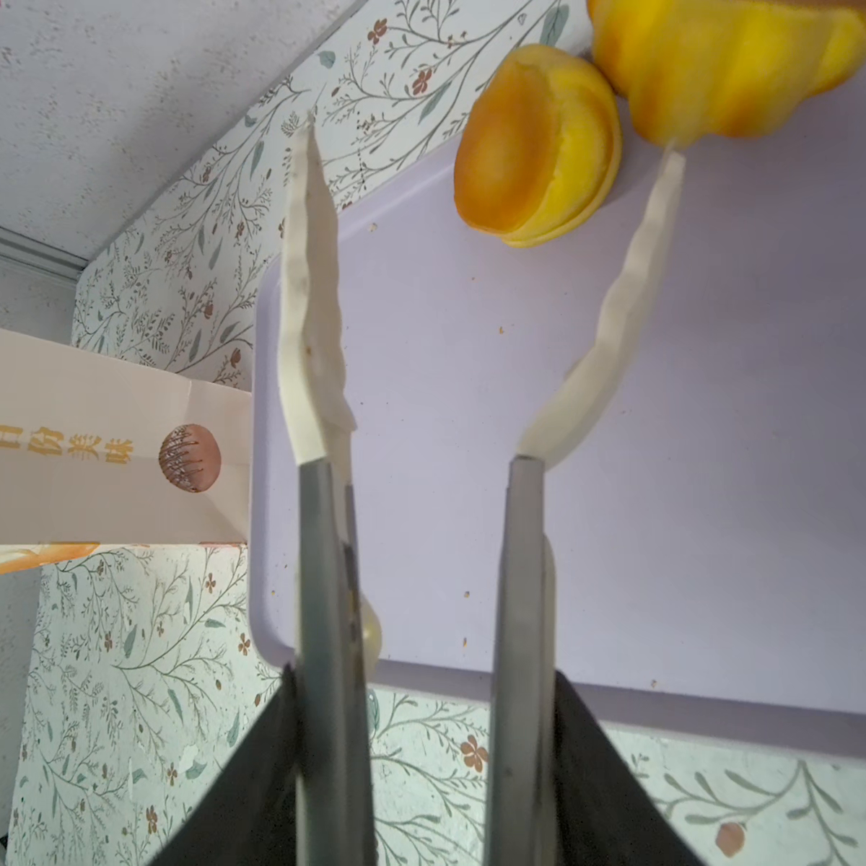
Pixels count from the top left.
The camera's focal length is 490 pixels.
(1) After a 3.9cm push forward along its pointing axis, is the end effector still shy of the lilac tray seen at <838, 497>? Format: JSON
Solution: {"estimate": true}
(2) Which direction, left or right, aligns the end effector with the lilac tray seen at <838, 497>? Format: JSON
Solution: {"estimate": "right"}
